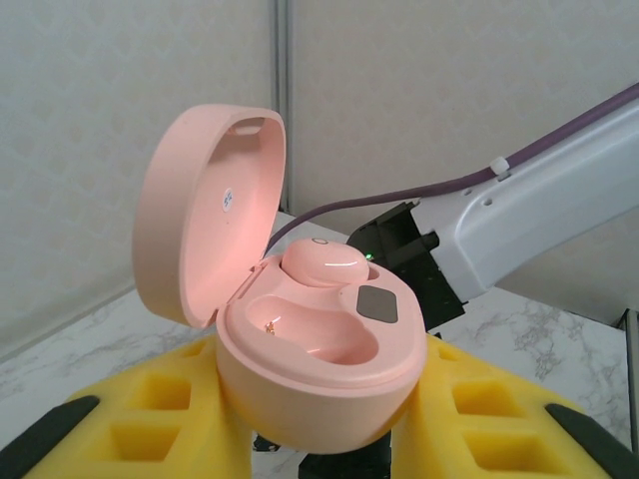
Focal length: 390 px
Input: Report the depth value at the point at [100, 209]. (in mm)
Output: 590
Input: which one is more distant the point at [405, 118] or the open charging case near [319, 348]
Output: point at [405, 118]
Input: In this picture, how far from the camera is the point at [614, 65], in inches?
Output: 21.2
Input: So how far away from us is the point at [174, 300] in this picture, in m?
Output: 0.062
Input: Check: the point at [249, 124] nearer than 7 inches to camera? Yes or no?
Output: Yes.
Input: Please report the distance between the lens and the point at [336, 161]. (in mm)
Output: 862
